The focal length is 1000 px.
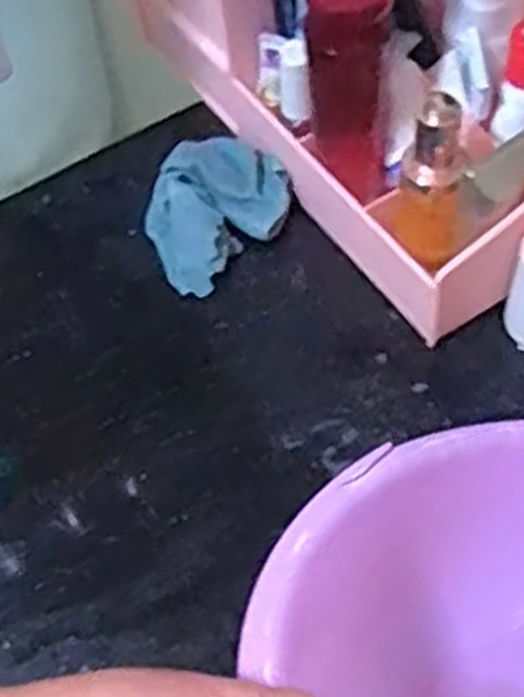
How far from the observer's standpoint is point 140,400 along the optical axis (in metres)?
0.607

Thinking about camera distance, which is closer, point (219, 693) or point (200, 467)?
point (219, 693)

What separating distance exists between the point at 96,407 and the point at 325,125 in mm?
216

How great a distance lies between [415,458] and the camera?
47.1cm

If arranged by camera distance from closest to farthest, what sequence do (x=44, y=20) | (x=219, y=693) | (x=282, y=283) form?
(x=219, y=693) < (x=282, y=283) < (x=44, y=20)

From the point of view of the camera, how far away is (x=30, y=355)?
626mm

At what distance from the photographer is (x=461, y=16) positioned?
23.30 inches

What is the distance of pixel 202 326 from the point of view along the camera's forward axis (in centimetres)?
63.0

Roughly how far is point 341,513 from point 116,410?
21.2 centimetres

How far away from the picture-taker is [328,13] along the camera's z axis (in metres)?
0.527

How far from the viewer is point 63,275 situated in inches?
25.69

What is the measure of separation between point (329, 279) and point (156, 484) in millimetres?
169

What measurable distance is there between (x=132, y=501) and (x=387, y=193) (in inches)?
9.29

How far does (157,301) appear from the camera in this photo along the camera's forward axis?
63.9 cm

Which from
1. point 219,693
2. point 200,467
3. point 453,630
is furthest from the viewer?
point 200,467

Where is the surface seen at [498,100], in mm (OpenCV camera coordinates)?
(135, -141, 580)

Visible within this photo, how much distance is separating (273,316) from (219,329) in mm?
35

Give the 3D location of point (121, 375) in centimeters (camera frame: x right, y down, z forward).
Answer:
(-8.5, 1.7, 61.6)

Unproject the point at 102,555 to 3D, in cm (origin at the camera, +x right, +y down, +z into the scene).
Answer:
(-8.9, 11.5, 55.1)

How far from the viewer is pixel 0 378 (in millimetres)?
619

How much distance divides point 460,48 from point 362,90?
66mm

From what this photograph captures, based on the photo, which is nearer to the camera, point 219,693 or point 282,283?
point 219,693
